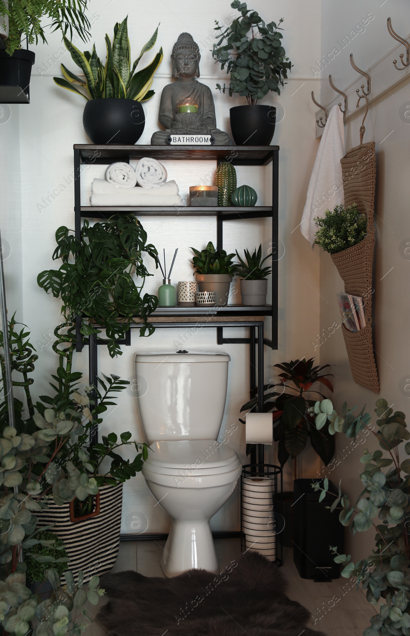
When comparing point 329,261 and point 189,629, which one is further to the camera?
point 329,261

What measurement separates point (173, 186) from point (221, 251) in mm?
354

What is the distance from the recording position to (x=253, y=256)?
2279mm

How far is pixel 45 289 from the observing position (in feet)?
6.97

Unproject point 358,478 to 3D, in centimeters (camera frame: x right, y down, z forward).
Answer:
(58, 61, 199)

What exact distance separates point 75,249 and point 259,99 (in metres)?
1.04

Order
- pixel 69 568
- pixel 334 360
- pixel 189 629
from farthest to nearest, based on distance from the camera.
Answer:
pixel 334 360
pixel 69 568
pixel 189 629

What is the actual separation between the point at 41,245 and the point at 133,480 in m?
1.16

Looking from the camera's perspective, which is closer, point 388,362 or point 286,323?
point 388,362

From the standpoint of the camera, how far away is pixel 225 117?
243cm

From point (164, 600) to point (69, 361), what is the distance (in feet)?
3.16

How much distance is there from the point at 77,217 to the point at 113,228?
0.51ft

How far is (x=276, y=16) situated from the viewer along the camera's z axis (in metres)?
2.39

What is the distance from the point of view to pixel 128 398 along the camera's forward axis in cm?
242

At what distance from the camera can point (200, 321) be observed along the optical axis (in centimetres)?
221

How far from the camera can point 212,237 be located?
8.06ft

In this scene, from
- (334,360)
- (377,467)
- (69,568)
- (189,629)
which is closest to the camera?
(377,467)

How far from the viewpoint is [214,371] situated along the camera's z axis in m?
2.27

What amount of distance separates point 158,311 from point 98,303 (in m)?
0.26

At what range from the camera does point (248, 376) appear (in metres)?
2.48

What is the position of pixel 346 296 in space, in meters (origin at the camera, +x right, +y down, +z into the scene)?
(0.50, -0.07, 1.86)

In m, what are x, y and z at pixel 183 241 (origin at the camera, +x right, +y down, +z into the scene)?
(-0.10, -0.36, 2.44)
